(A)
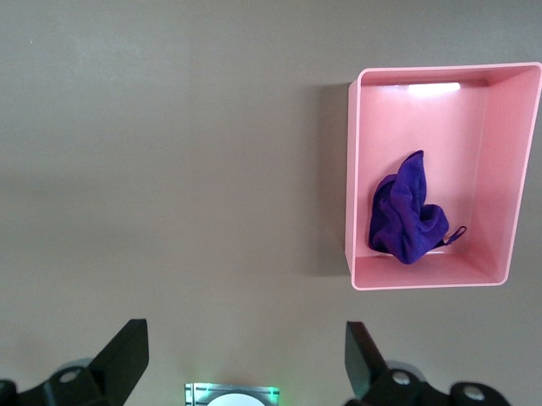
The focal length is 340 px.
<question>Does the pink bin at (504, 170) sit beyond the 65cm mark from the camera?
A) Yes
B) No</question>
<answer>B</answer>
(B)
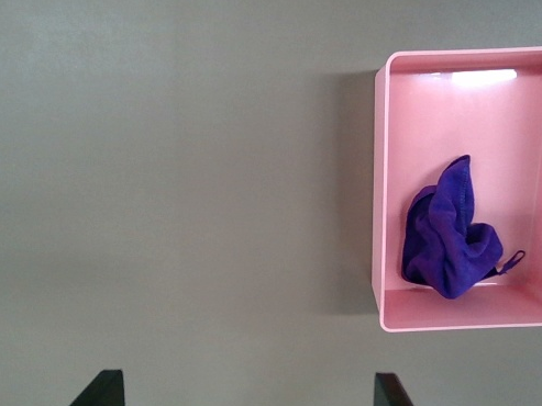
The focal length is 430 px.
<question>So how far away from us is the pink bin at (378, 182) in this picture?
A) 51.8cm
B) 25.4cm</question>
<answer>A</answer>
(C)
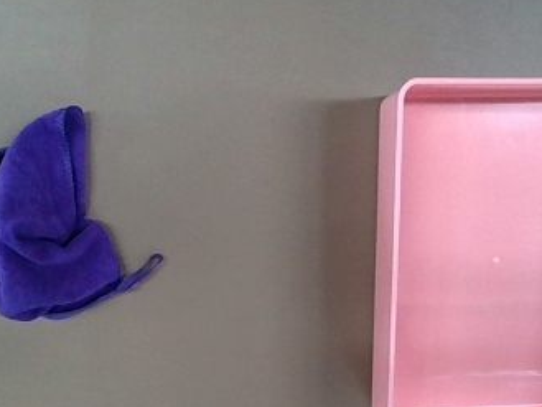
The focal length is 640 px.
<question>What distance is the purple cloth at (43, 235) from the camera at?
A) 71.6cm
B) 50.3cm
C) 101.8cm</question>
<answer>B</answer>
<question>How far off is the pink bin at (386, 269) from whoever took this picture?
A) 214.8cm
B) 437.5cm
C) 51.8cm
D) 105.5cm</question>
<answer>C</answer>
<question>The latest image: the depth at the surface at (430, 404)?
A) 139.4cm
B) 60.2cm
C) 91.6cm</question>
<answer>B</answer>
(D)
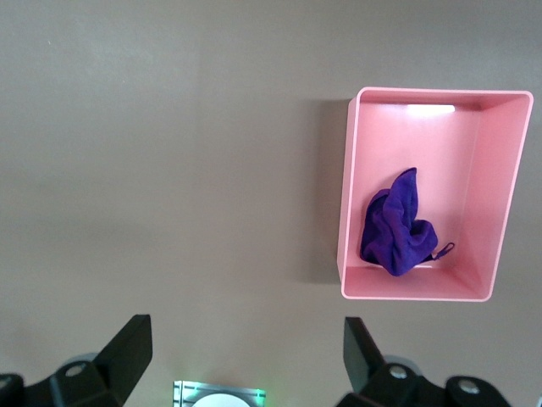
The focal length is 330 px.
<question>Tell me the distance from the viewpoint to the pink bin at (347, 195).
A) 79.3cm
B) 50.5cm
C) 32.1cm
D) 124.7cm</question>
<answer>B</answer>
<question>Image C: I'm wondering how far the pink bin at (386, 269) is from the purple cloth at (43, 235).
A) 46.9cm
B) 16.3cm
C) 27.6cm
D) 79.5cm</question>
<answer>C</answer>
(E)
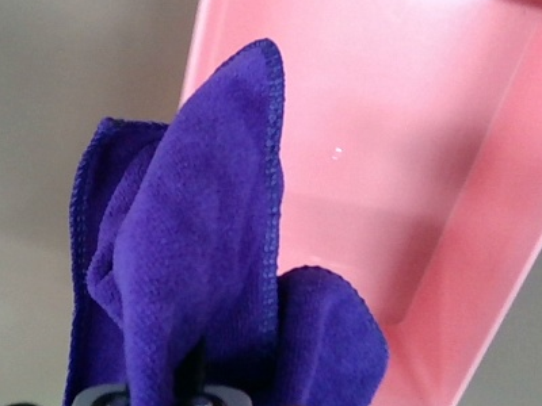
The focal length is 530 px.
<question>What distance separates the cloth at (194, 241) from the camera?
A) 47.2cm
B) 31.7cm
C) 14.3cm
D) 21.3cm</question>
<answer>C</answer>
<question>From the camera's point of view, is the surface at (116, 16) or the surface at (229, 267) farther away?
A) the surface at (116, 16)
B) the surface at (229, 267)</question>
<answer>A</answer>
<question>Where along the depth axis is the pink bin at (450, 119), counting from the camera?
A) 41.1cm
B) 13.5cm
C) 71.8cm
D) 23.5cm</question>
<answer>A</answer>
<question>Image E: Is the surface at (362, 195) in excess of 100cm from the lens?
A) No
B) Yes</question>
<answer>A</answer>
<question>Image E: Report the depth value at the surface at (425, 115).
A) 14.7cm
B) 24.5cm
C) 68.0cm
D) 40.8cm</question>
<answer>D</answer>
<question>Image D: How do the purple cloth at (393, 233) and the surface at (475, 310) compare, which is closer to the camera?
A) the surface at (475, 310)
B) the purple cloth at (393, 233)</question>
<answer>B</answer>
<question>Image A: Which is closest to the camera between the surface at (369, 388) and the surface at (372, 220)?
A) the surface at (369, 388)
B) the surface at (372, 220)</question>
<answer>A</answer>
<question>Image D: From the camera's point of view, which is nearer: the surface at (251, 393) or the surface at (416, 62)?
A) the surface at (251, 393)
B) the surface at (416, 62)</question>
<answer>B</answer>
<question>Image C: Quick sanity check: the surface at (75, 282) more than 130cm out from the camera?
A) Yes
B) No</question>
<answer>B</answer>
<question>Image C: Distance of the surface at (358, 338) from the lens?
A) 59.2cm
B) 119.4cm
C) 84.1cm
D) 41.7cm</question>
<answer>A</answer>
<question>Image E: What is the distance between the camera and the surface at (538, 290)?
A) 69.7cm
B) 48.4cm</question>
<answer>B</answer>
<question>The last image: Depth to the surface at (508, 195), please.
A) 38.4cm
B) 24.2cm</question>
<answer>A</answer>
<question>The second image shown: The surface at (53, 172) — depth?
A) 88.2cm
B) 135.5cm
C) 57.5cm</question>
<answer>C</answer>
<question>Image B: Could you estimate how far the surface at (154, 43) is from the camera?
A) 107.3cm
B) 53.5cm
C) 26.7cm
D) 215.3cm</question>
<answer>B</answer>
